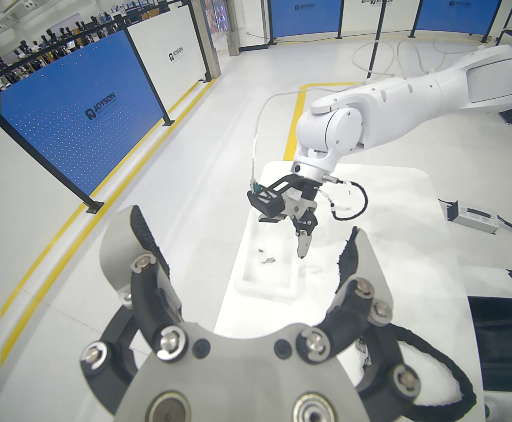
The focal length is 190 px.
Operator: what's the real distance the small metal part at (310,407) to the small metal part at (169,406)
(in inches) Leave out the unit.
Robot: 1.5
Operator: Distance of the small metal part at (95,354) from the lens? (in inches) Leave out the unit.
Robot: 2.5
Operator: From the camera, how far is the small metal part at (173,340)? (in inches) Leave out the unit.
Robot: 2.4
